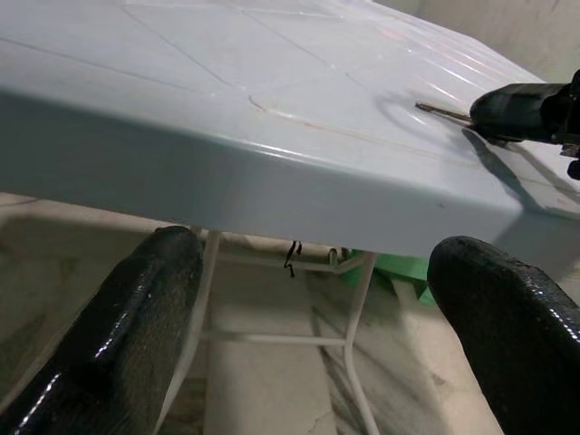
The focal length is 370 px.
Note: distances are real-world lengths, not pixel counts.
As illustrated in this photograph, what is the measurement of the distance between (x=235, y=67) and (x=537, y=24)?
49.37 inches

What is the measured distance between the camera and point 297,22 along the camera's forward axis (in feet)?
1.008

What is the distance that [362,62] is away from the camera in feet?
0.887

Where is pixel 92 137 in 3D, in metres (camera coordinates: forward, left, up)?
(0.116, 0.064, 0.026)

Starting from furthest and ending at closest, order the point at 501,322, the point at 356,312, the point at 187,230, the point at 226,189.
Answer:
the point at 356,312, the point at 226,189, the point at 187,230, the point at 501,322

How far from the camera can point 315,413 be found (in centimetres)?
80.4

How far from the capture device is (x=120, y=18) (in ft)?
0.581

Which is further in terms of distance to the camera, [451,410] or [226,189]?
[451,410]

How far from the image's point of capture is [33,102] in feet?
0.353

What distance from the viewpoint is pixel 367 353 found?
3.117 feet

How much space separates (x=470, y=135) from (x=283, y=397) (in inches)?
29.88

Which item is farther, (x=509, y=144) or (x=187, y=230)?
(x=509, y=144)

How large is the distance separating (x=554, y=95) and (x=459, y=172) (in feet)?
0.282

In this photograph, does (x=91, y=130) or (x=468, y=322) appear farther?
(x=91, y=130)

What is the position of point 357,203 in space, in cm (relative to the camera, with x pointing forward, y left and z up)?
(14.4, -2.5, 0.5)

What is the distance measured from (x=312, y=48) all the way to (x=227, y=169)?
0.546 ft

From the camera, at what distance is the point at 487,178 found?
0.169 meters

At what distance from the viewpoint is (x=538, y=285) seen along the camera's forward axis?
6.9 centimetres

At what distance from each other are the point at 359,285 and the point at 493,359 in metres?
0.717

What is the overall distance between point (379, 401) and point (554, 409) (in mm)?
917

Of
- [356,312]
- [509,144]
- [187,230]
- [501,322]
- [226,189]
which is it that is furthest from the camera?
[356,312]

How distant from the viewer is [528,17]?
109.2cm

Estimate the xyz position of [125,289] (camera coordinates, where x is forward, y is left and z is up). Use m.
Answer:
(0.066, 0.030, -0.013)
